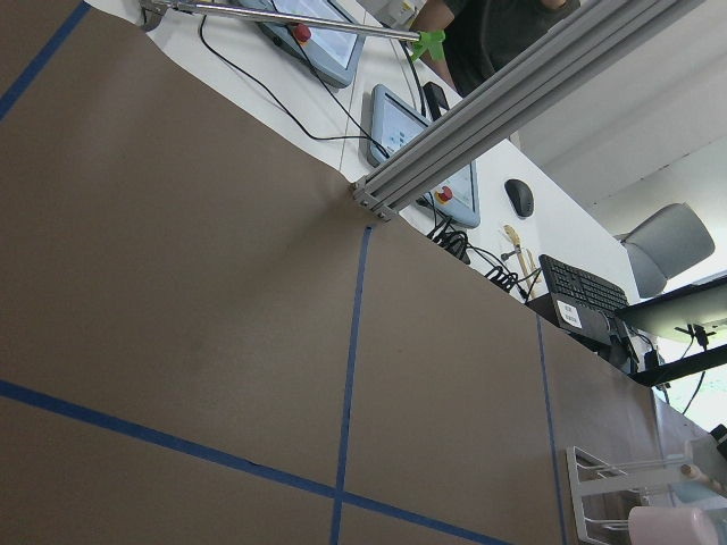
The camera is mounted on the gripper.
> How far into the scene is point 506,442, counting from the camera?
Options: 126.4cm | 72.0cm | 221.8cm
72.0cm
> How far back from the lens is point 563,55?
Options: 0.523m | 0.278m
0.523m
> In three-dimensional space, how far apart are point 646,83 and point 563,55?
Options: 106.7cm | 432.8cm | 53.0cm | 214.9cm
214.9cm
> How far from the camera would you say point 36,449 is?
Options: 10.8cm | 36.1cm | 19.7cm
36.1cm
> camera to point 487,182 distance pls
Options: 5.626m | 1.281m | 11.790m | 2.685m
1.281m
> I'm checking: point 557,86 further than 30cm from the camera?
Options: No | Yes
Yes
